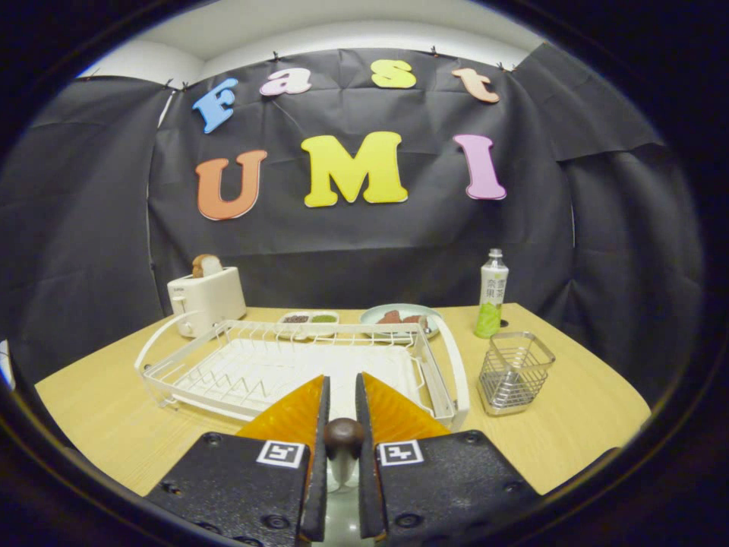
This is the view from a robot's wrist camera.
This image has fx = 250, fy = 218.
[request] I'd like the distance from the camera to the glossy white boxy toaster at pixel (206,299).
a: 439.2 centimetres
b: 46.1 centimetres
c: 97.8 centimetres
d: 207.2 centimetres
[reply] b
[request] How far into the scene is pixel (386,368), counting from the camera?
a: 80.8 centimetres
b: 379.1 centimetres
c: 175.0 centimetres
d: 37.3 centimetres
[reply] d
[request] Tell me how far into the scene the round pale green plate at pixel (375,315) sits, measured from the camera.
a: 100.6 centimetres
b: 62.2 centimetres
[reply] b
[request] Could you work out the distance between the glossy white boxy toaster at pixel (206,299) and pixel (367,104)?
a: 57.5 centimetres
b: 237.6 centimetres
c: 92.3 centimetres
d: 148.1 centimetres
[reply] c
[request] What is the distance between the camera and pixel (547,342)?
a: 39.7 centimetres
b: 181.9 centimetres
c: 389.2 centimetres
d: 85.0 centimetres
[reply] a
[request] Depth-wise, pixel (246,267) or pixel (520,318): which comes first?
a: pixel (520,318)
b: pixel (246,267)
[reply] a
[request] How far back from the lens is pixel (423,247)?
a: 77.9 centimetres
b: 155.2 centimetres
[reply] a
